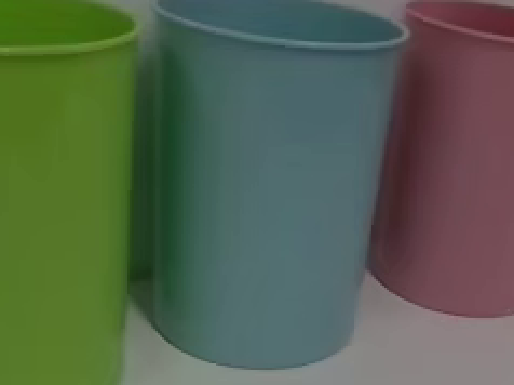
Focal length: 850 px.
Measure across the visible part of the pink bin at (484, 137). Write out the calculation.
Actual size ≈ 24.1 cm
Edges: (451, 313), (512, 7)
Size in the image = √((512 - 451)² + (313 - 7)²) = 312 px
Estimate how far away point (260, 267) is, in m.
0.501
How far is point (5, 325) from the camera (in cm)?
41.5
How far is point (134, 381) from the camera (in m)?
0.508
